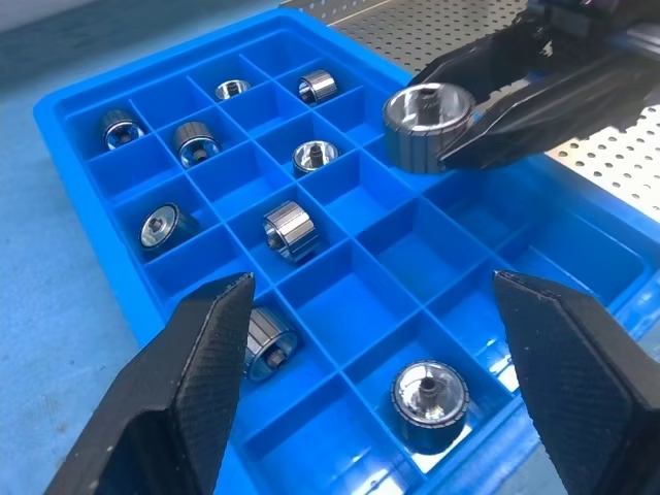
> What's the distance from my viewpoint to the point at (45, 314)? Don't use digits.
Twenty-six centimetres
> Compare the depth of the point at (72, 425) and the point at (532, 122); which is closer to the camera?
The point at (532, 122)
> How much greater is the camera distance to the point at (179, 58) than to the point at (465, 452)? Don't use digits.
Eighteen centimetres
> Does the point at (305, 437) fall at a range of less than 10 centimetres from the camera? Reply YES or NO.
NO
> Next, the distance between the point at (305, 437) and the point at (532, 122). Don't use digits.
Sixteen centimetres
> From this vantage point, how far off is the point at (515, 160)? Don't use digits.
Fifteen centimetres
